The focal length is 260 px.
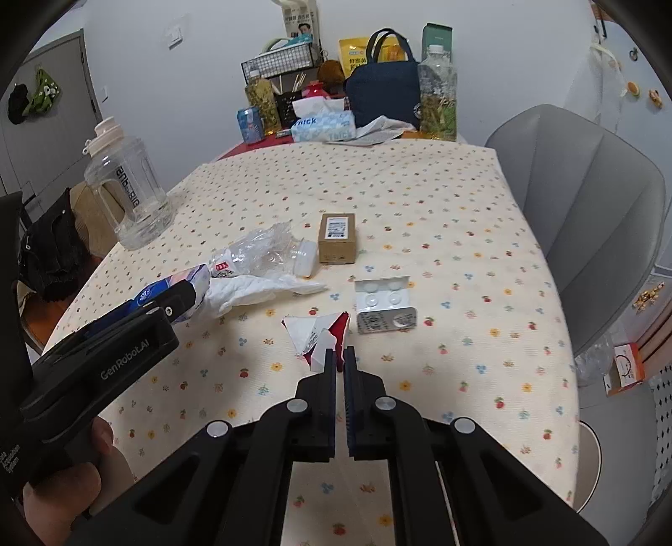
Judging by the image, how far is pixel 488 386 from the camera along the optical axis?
14.0 centimetres

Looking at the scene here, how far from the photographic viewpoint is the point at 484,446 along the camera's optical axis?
52mm

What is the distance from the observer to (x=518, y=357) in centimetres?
14.7

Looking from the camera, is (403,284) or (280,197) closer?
(403,284)

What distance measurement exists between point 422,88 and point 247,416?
613mm

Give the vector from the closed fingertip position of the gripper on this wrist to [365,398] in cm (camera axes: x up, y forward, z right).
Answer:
(-0.1, -4.7, 0.9)

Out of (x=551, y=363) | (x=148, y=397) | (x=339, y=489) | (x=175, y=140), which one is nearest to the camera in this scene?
(x=339, y=489)

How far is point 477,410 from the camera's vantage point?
0.429 feet

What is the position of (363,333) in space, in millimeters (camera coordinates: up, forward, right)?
(-32, 183, 20)

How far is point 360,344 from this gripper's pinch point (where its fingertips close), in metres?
0.051

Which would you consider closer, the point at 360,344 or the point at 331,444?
the point at 331,444

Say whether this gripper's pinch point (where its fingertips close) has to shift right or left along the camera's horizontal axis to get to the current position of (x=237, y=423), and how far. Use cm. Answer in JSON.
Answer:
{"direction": "left", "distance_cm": 6.7}

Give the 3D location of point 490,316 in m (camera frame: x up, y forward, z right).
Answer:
(-0.022, 0.175, 0.121)

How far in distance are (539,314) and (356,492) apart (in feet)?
0.628

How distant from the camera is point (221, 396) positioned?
0.526 feet

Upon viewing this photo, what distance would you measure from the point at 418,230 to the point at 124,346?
0.259 meters

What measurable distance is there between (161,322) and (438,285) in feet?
0.639

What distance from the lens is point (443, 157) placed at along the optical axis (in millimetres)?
385

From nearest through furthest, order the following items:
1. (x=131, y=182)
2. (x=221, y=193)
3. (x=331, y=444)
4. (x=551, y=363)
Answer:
(x=331, y=444), (x=551, y=363), (x=131, y=182), (x=221, y=193)

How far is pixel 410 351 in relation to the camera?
0.168 metres

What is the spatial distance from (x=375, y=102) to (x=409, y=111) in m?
0.083

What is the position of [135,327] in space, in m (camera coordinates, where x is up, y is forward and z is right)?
(-0.016, 0.080, -0.080)

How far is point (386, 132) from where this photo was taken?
0.514m

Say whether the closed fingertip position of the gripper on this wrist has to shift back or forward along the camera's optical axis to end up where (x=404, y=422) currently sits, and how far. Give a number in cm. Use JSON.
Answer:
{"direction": "back", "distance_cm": 6.3}

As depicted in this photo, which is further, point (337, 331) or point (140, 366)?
point (337, 331)

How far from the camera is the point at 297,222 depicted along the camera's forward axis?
0.291 metres

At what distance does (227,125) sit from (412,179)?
966 millimetres
